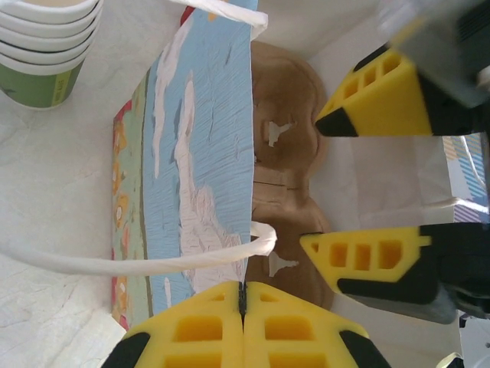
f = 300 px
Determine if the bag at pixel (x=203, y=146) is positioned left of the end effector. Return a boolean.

true

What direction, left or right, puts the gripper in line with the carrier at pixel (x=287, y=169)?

Aligning the TCP with the carrier at pixel (x=287, y=169) requires a shift to the right.

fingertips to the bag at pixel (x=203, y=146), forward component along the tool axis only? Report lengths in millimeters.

The approach-axis offset between the TCP and the bag at pixel (x=203, y=146) is 49mm.

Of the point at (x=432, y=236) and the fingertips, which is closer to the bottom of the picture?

The fingertips are closer to the bottom edge than the point at (x=432, y=236).

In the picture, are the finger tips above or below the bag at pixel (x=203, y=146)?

The finger tips appear below the bag at pixel (x=203, y=146) in the picture.

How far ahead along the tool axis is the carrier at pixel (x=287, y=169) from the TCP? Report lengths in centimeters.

Projected onto the approach axis, the distance from the fingertips to the carrier at pixel (x=287, y=169) comes to 13.4cm.

